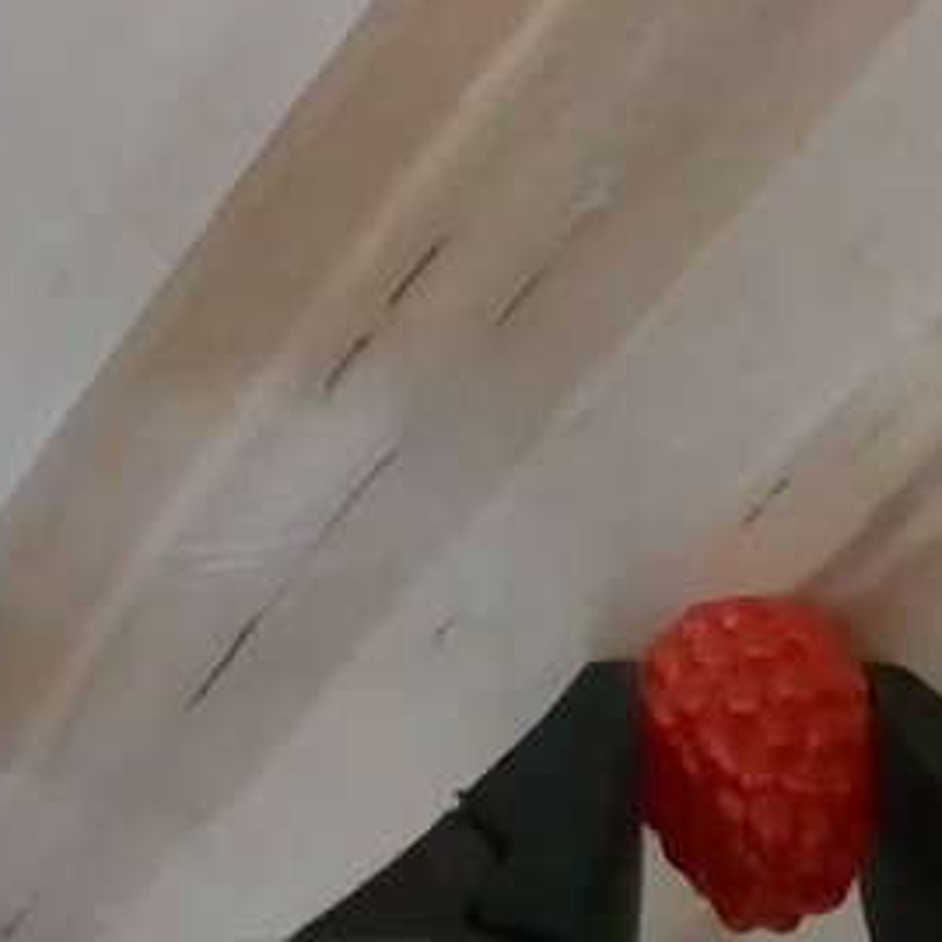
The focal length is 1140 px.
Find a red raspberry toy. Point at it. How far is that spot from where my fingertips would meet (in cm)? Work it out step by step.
Where the fingertips would meet: pixel (741, 717), depth ≈ 11.0 cm
Red raspberry toy: pixel (754, 684), depth ≈ 9.4 cm
Ahead = object depth - fingertip depth = 9.4 - 11.0 = -1.6 cm
Right of the fingertips ≈ 0.0 cm
Down from the fingertips ≈ -0.5 cm
Distance = √(ahead² + right² + down²) = √((-1.6)² + 0.0² + (-0.5)²) = 1.7 cm
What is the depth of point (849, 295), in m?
0.10
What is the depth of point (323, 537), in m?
0.11
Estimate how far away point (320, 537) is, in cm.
11.0
